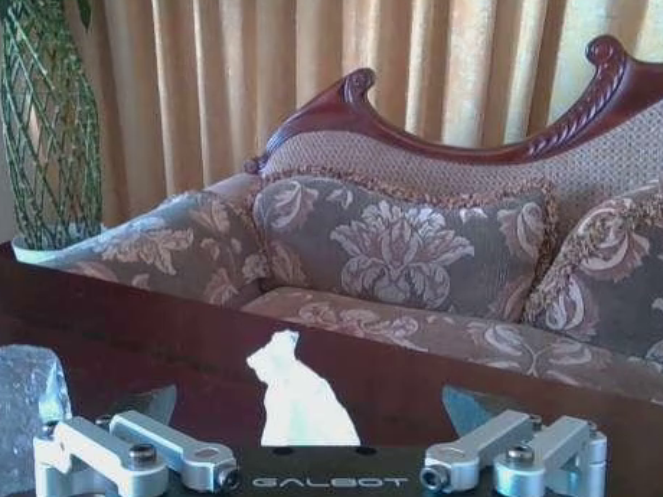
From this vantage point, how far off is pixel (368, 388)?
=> I'd estimate 32.8 cm.
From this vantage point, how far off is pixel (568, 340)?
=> I'd estimate 115.6 cm.
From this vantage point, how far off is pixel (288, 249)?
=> I'd estimate 135.9 cm.
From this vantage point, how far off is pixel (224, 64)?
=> I'd estimate 223.1 cm.
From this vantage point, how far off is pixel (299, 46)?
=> I'd estimate 210.7 cm.
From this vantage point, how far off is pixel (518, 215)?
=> I'd estimate 124.5 cm.
